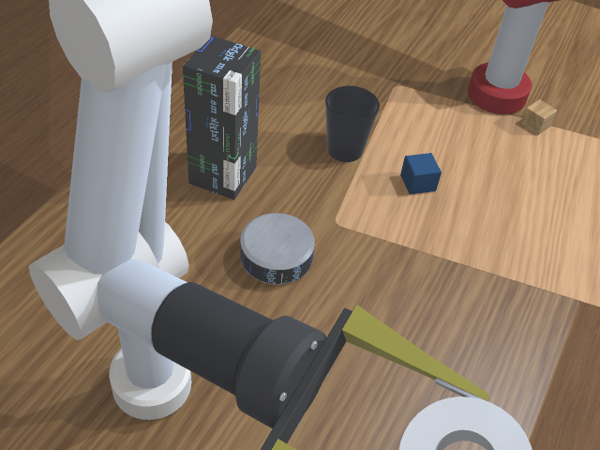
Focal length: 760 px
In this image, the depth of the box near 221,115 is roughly 84.9 centimetres.
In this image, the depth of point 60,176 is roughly 205.9 centimetres.
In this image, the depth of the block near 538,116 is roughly 105.0 centimetres.
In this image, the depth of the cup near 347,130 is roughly 95.3 centimetres.
